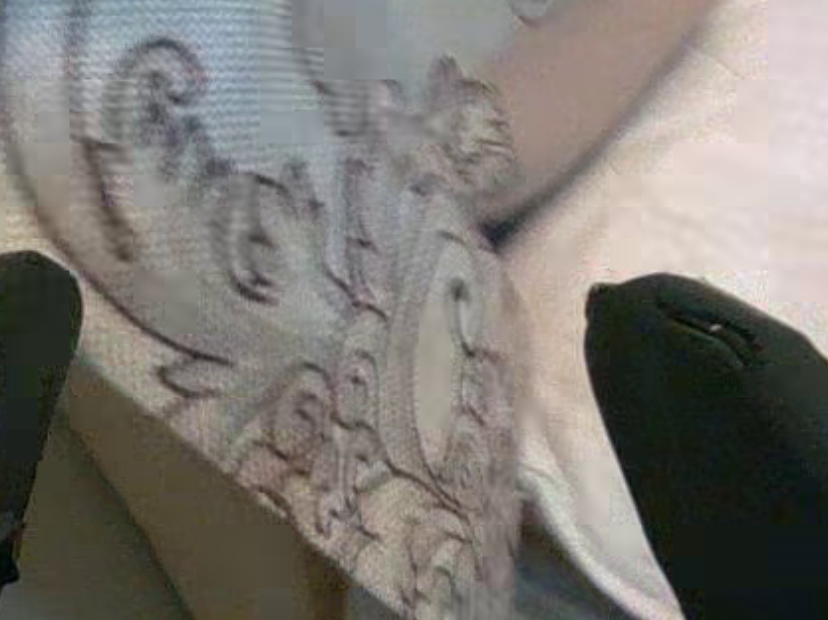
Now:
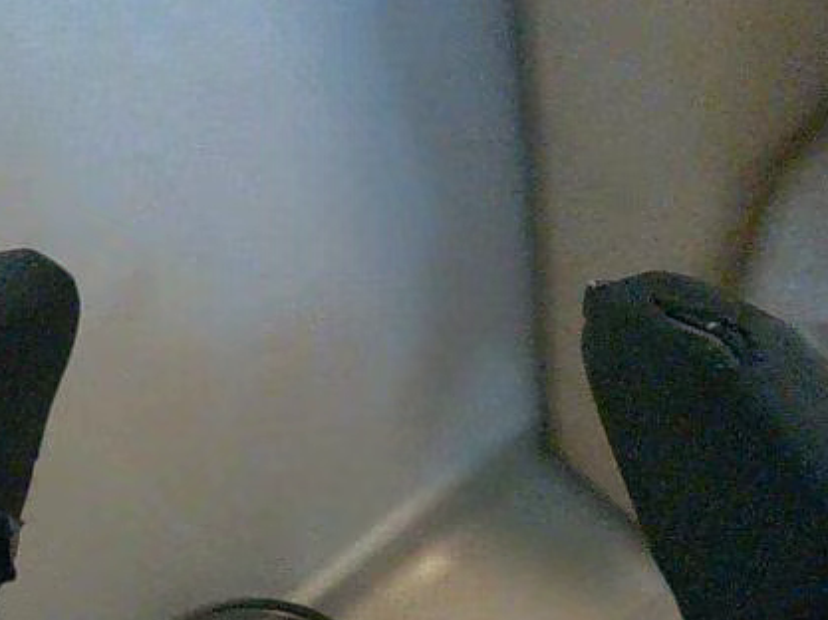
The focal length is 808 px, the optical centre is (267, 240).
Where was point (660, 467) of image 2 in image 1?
on the gripper
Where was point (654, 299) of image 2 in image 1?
on the gripper
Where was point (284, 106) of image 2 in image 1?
out of view
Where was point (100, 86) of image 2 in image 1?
out of view
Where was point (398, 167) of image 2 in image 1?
hidden
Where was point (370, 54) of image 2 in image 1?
out of view
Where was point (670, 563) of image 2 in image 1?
on the gripper
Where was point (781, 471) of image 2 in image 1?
on the gripper
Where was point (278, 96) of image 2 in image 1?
out of view
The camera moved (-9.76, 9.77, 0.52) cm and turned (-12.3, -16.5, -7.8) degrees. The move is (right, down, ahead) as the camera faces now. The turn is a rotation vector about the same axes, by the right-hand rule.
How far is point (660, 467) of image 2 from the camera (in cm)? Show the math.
Same point in image 1: it moves with the camera, so can't triangulate
Depth ≈ 8.4 cm
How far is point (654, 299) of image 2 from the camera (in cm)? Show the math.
Same point in image 1: it moves with the camera, so can't triangulate
Depth ≈ 9.1 cm
